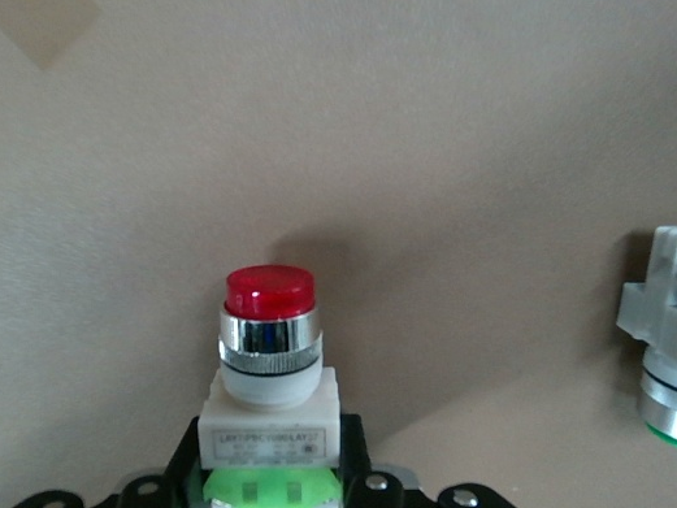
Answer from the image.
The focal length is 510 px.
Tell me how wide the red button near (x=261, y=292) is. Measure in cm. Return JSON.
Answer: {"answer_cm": 2.2}
